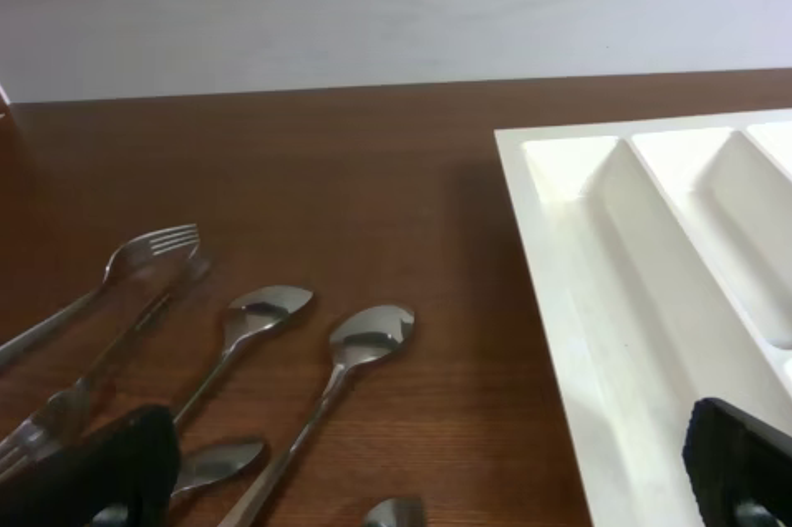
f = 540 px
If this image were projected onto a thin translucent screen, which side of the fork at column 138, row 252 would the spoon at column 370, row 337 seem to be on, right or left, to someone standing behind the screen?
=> left
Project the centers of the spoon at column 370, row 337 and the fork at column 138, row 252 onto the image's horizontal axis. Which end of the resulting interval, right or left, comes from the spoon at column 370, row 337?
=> right
